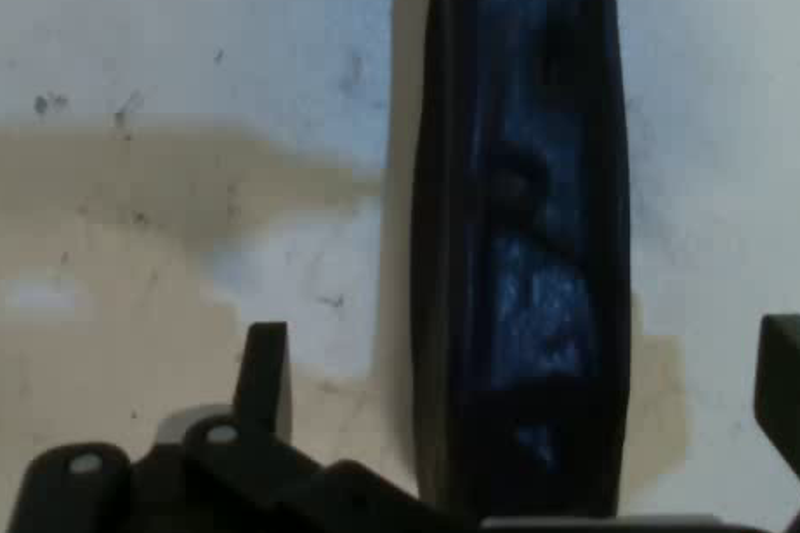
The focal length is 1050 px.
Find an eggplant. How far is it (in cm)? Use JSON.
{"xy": [519, 276], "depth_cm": 18.6}
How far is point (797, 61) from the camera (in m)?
0.234
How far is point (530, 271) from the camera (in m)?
0.186
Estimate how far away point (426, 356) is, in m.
0.208
